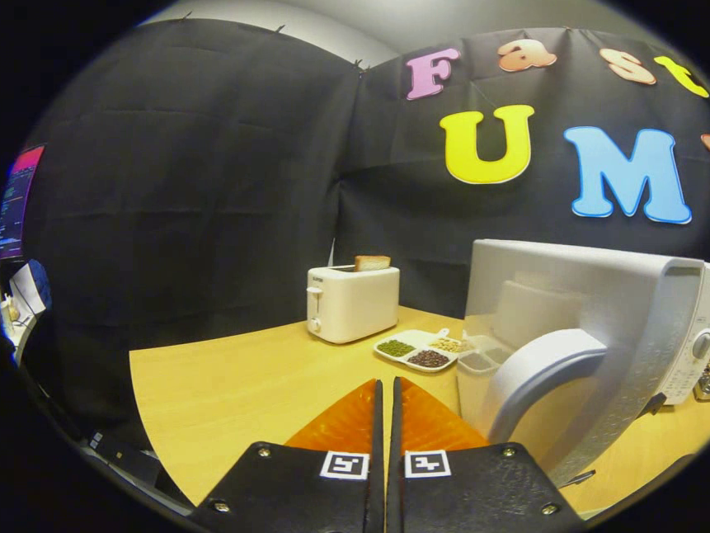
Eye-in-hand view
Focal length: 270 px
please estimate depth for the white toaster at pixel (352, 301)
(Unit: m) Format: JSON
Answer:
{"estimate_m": 0.526}
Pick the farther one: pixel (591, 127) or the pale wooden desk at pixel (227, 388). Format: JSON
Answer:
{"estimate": "pixel (591, 127)"}
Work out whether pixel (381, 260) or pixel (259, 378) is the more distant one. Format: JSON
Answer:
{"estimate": "pixel (381, 260)"}
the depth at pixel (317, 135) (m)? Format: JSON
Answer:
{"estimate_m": 0.889}
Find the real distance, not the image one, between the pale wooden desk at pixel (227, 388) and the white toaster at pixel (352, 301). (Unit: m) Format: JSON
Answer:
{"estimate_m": 0.299}
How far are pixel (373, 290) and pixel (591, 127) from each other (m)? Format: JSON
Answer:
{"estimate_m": 0.742}
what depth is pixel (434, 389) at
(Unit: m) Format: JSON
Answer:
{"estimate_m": 0.342}
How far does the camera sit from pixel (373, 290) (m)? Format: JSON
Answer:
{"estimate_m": 0.564}
